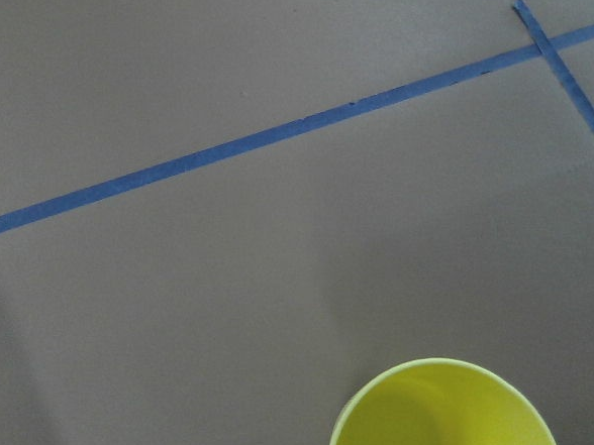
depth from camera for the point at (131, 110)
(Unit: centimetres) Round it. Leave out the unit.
28
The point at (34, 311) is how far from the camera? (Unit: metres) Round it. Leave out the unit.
0.24
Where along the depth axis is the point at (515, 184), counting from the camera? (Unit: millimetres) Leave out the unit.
271
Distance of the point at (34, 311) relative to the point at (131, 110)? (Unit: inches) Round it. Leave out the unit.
5
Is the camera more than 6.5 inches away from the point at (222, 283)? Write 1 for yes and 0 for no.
1
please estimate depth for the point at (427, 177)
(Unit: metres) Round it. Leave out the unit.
0.27
